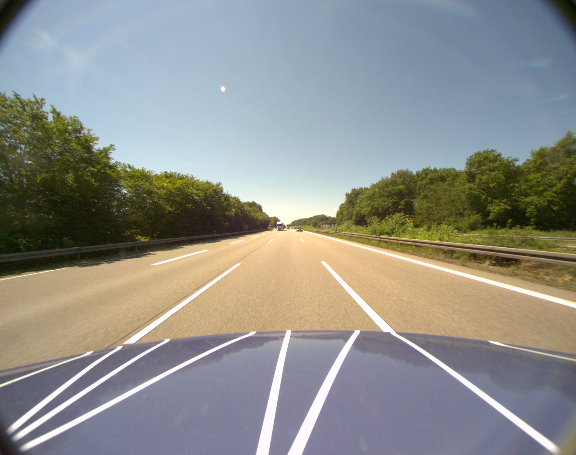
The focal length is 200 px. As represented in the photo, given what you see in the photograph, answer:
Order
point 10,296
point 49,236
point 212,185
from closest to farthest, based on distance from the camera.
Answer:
point 10,296 < point 49,236 < point 212,185

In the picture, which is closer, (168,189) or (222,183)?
(168,189)

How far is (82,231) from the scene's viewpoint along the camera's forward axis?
13.0 metres

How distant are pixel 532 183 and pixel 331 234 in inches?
1497

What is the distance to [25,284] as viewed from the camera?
6760 millimetres

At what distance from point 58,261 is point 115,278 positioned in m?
7.85

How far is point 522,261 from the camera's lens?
5739mm

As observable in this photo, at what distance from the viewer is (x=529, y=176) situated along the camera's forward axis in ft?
118

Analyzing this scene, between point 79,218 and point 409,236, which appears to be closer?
point 409,236

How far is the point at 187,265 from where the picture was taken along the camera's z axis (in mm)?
9396

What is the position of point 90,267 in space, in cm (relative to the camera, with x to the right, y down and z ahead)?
(-940, 178, 959)

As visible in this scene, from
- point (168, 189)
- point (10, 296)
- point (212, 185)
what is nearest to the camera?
point (10, 296)

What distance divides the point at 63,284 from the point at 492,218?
2272 inches

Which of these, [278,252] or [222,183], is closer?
[278,252]

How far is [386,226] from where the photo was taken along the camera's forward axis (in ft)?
50.6

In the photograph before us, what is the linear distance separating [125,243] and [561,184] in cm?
6059

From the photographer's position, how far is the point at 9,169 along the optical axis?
9017mm

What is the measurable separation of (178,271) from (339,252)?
857 centimetres

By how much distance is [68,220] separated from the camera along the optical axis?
11867 millimetres

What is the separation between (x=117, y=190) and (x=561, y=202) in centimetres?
6048

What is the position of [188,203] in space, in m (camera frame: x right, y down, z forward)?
(-13.64, -3.54, 27.41)

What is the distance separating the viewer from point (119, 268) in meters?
9.11

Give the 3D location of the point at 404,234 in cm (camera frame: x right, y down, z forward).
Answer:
(775, 32, 1357)
